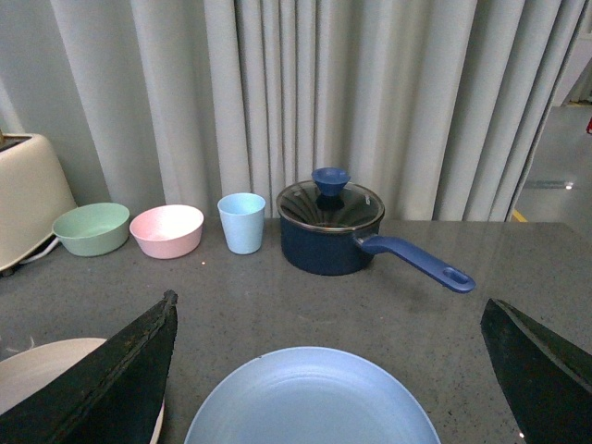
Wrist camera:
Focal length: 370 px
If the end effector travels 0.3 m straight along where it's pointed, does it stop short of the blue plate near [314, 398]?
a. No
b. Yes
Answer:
a.
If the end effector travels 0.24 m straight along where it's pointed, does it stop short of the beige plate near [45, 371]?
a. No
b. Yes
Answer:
a.
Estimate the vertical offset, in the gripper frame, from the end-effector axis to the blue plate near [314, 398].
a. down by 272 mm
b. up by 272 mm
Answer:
a.
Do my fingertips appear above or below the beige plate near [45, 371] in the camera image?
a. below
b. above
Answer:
b.
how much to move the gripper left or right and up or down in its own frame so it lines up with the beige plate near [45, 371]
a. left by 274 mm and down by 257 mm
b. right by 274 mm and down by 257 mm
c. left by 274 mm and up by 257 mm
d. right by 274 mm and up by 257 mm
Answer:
a.
